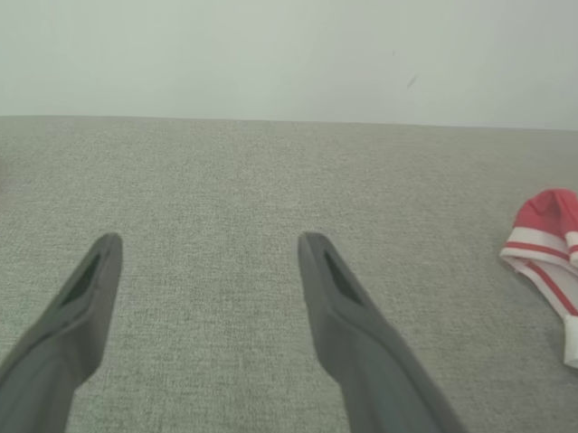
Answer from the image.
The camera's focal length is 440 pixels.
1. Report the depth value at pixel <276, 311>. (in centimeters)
22.3 centimeters
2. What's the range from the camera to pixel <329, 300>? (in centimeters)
9.0 centimeters
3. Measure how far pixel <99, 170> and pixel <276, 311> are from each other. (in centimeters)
18.8 centimeters
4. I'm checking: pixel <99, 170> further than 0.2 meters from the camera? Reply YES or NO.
YES
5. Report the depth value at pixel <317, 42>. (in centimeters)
58.4 centimeters
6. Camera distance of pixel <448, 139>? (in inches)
17.2 inches
